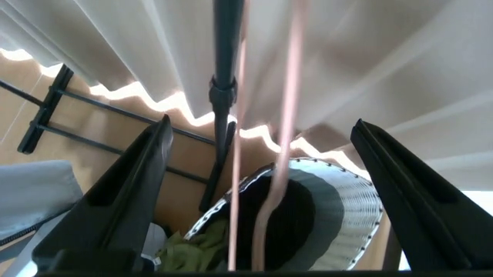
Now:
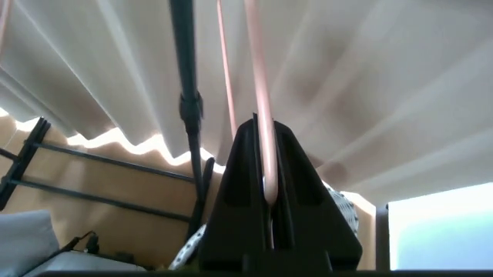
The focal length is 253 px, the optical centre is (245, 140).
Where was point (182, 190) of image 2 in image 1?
[201, 151]
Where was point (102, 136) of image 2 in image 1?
[124, 89]
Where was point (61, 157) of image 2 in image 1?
[84, 106]
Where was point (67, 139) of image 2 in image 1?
[89, 88]
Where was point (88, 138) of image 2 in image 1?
[110, 90]
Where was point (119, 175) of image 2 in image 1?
[139, 130]
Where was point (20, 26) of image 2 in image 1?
out of view
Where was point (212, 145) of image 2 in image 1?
[236, 109]
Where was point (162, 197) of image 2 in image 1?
[181, 156]
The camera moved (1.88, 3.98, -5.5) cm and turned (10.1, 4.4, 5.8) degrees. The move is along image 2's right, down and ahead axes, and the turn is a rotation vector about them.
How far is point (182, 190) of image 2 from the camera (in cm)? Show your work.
In image 1: (201, 151)
Lens distortion: small
With the camera's turn undone = (201, 151) rotated by (-10.1, -4.4, -5.8) degrees = (183, 203)
Parallax in y = 203 − 190 = 13 px
Pixels from centre = 203 − 140 = 63 px
Depth = (focal length × move down − pixels from centre × move ahead) / parallax = (253 × 3.98 − 63 × (-5.5)) / 13 = (1006.94 − (-346.5)) / 13 = 1353.44 / 13 = 104.1 cm
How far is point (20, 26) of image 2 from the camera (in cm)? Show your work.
In image 1: out of view, so can't triangulate
Estimated depth ≈ 47.6 cm
